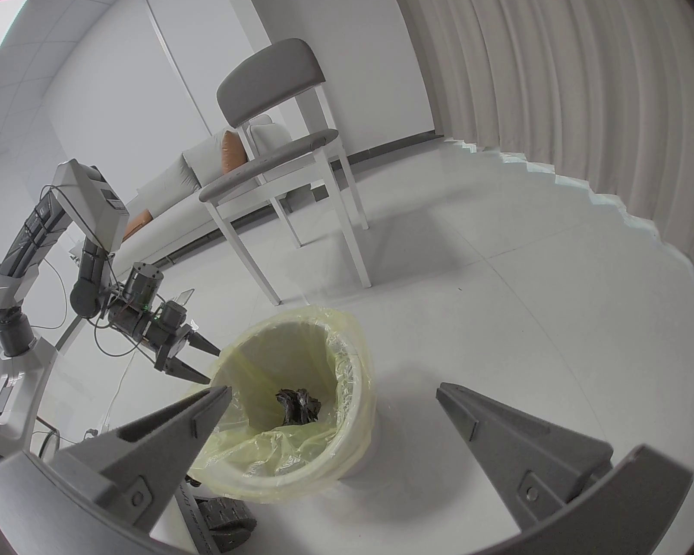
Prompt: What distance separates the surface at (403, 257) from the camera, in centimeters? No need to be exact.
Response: 75 cm

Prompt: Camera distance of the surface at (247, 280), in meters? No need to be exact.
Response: 0.98 m

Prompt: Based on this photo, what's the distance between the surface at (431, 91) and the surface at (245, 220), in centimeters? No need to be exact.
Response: 199 cm

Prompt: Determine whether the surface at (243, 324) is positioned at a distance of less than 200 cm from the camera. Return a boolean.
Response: True

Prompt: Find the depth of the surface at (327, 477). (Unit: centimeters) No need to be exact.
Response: 19 cm

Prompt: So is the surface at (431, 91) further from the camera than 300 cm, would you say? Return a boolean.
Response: False

